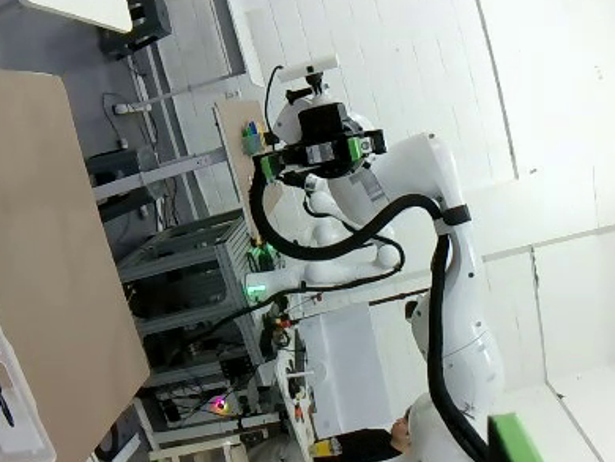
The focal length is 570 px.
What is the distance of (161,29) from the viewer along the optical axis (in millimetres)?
3128

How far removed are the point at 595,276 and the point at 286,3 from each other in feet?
9.315

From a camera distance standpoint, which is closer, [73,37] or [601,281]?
[73,37]

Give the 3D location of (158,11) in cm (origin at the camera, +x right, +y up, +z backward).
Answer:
(-86.1, 128.6, -309.9)

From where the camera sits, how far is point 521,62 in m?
3.481

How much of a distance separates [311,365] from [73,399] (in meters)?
1.899

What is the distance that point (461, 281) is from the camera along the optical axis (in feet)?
2.433

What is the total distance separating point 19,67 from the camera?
7.588 ft

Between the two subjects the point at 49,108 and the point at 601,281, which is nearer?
the point at 49,108

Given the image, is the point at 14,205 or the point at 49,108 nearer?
the point at 14,205

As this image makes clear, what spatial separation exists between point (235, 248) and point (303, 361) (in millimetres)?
650

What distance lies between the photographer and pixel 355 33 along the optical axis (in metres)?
3.583

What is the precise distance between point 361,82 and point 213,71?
99.6 cm

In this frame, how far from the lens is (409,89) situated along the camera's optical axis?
3628 millimetres

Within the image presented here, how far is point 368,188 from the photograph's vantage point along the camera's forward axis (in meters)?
0.796

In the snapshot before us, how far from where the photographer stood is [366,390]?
8.454 feet

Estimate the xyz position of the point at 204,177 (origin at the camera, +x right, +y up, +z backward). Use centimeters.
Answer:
(-72.1, 38.1, -396.1)

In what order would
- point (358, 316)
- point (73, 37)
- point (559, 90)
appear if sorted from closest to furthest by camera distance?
point (358, 316) → point (73, 37) → point (559, 90)

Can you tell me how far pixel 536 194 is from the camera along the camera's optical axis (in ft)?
12.045

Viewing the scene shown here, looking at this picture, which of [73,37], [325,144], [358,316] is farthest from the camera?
[73,37]

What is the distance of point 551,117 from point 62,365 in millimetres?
3530

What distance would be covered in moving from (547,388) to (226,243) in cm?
287.9

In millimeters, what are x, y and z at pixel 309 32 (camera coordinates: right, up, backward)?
(12, 1307, -3613)
